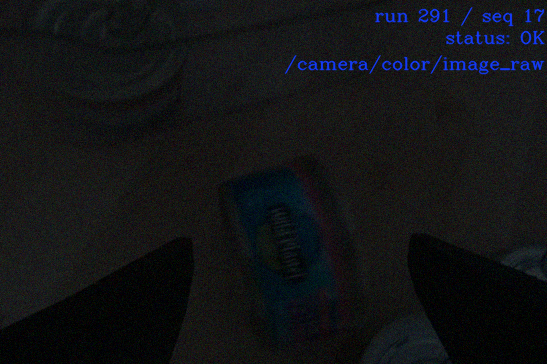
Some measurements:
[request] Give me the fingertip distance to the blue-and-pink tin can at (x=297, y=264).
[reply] 0.028 m.
